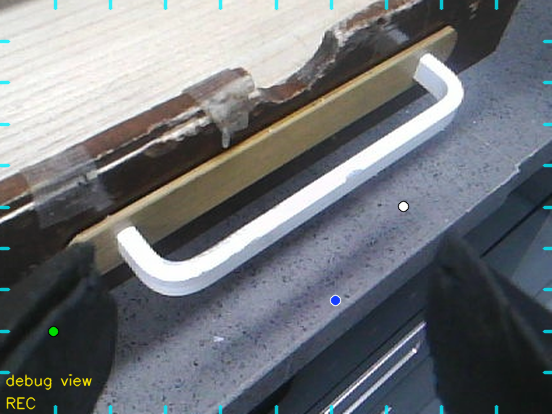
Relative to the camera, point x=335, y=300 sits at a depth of 38.1 cm.
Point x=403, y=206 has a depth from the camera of 42.1 cm.
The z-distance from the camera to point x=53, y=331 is 8.9 cm.
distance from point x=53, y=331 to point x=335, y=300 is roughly 30.1 cm
